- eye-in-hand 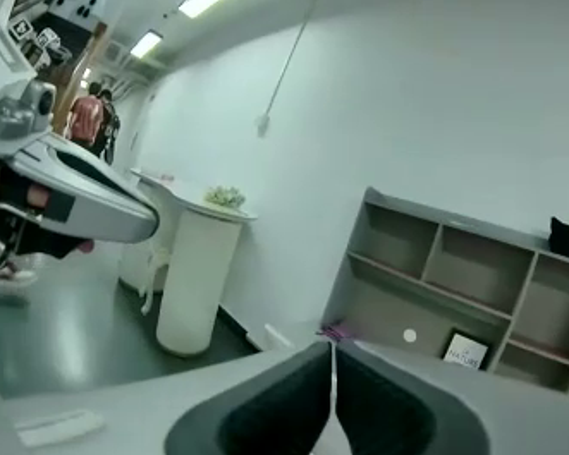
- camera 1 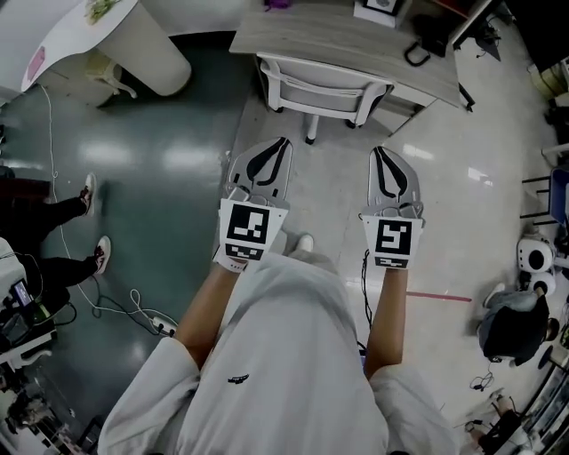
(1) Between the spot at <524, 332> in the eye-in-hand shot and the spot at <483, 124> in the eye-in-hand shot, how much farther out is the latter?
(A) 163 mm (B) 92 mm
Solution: (A) 163 mm
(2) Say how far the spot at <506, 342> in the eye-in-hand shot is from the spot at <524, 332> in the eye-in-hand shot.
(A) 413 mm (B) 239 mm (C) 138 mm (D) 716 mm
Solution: (C) 138 mm
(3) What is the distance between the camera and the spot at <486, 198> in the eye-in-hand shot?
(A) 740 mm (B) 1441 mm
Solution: (A) 740 mm
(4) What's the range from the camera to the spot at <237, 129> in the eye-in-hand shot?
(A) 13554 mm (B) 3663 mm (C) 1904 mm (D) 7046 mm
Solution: (C) 1904 mm
